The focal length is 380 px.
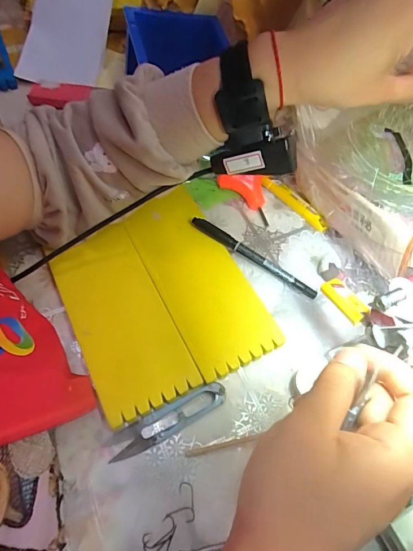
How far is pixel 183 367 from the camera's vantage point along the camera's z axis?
314 mm

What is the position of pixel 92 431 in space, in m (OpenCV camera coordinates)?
(-0.090, 0.122, 0.297)

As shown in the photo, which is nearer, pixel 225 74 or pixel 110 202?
pixel 225 74

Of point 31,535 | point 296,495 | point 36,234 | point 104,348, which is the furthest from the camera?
point 36,234

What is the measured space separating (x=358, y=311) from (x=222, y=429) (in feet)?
0.467

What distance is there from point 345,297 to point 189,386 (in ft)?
0.464

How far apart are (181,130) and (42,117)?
0.127 meters

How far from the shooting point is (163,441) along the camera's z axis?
0.295 m

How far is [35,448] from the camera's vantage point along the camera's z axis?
24.6 cm

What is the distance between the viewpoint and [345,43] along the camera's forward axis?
0.805 feet

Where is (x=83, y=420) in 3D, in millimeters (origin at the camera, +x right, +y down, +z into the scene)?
(-97, 114, 299)

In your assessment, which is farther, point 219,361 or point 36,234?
point 36,234

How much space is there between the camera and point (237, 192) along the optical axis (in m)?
0.436

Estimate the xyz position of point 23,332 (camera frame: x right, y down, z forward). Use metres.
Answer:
(-0.134, 0.042, 0.277)

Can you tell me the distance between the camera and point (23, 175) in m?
0.317

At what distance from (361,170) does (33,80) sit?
457 mm

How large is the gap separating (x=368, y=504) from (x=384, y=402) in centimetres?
6.1

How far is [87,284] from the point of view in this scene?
35.2 cm

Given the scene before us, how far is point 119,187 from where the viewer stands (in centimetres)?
33.9

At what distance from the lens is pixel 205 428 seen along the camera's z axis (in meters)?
0.301

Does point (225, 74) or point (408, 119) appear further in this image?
point (408, 119)

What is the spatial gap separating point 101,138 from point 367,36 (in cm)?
20.1

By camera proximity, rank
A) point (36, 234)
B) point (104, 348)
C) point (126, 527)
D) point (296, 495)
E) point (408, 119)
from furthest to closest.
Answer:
point (408, 119), point (36, 234), point (104, 348), point (126, 527), point (296, 495)
